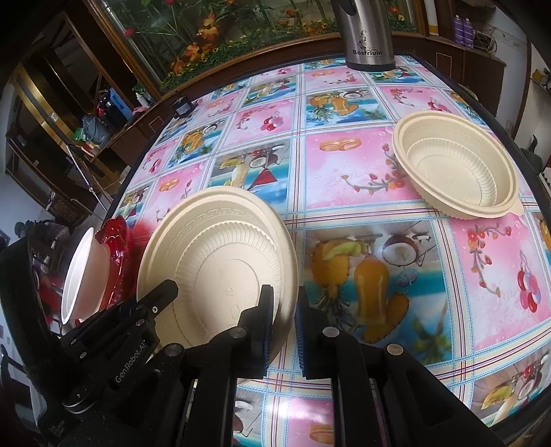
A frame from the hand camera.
- I want to know how far the spot at [111, 164] is from the camera. Answer in a sentence.
- The depth is 156.1 centimetres.
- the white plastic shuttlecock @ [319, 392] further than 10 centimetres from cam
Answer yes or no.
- I don't see a white plastic shuttlecock.
